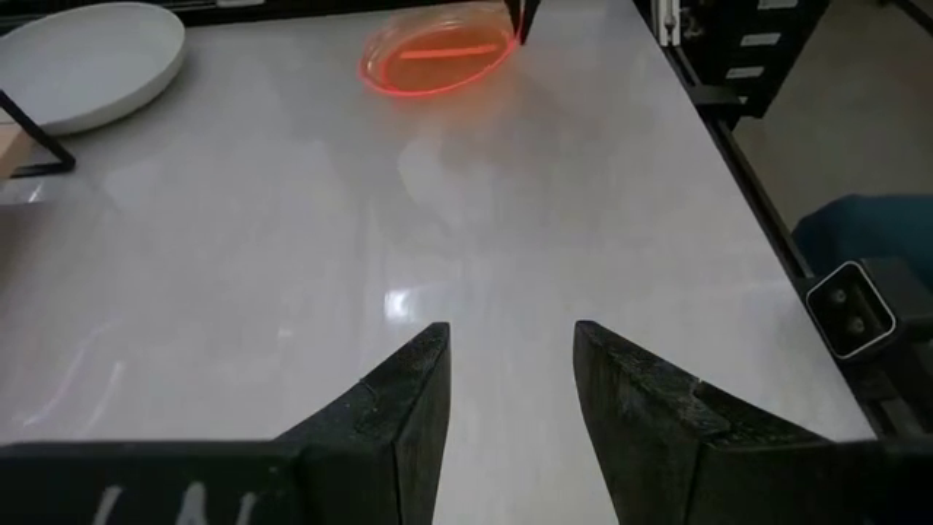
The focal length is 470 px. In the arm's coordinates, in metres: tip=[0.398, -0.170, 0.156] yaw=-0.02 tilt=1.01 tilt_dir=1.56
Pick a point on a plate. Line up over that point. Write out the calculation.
Plate: pixel (438, 59)
Going straight down, the gripper lands at: (496, 498)
Offset right in the image ~ -0.042 m
Offset up in the image ~ 0.372 m
Image right, in the arm's axes = (cos(yaw), sin(yaw)) = (cos(-0.02), sin(-0.02)) = (1.000, -0.020)
Image up, in the arm's axes = (-sin(yaw), cos(yaw)) = (0.020, 1.000)
Move = offset right * image right + offset up * image up = -0.042 * (1.000, -0.020) + 0.372 * (0.020, 1.000) = (-0.035, 0.373) m
Goal = tip + move = (0.398, -0.170) + (-0.035, 0.373) = (0.363, 0.203) m
Distance to move = sqrt((-0.035)**2 + 0.373**2) = 0.375 m
Lined up to begin with (within 0.02 m)? 0.375 >= 0.02, so no
